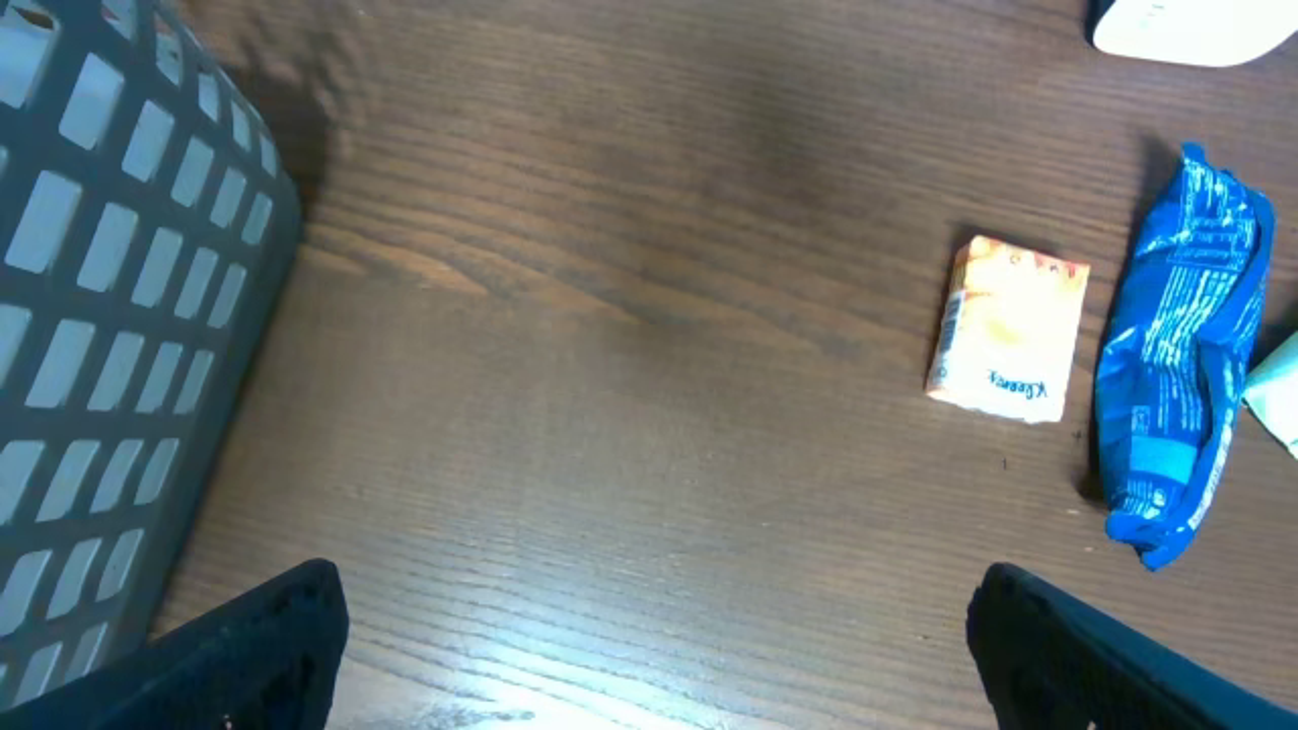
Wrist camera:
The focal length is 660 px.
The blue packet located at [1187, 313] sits 30.1 centimeters from the camera.
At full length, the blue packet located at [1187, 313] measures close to 17.5 centimeters.
